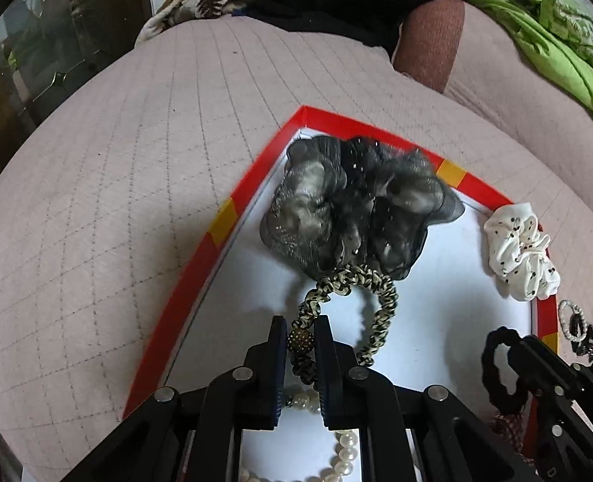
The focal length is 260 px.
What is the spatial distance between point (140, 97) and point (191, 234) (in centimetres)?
24.5

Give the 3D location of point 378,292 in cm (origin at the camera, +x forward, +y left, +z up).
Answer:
(12.9, -4.3, -2.7)

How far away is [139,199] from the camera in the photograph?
6.83 inches

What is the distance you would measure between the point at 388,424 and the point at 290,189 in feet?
0.34

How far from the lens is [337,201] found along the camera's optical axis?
0.414 ft

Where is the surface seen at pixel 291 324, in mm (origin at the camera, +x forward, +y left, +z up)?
(130, 3, -44)

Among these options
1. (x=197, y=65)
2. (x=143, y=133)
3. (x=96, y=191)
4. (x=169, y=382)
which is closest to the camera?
(x=169, y=382)

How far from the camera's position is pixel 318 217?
0.396 feet

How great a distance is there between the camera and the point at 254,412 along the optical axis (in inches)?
2.40

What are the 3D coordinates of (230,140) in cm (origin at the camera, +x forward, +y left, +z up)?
(21.0, 5.8, 8.9)

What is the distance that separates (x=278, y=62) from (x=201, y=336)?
0.35 metres

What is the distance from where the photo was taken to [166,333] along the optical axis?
110mm

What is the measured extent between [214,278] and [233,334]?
3.5cm

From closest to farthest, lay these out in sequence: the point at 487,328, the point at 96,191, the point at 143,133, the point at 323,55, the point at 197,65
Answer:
the point at 487,328 < the point at 96,191 < the point at 143,133 < the point at 197,65 < the point at 323,55

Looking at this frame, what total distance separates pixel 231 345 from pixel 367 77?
37.5cm

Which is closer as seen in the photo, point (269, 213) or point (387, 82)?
point (269, 213)

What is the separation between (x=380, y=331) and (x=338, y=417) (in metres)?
0.08

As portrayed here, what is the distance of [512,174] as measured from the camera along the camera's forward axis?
253 mm

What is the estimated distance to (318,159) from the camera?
0.13 meters

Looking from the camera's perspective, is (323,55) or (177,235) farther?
(323,55)

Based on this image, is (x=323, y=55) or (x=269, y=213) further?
(x=323, y=55)

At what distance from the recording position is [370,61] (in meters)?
0.34

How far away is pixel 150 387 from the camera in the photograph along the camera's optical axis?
0.10 m
